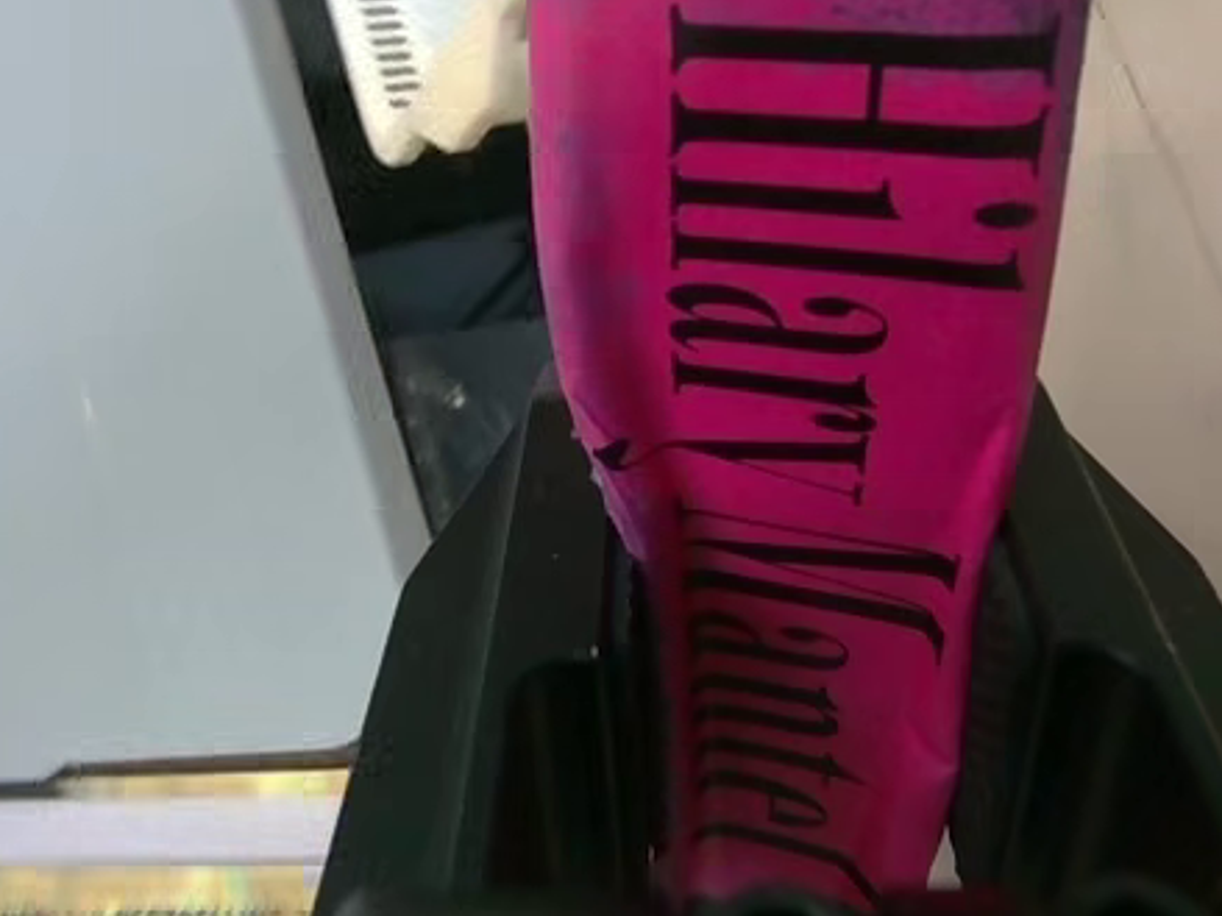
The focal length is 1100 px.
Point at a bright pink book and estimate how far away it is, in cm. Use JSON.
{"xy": [811, 1], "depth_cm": 5.5}
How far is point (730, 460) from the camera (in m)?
0.065
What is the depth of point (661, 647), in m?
0.071
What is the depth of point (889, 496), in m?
0.064
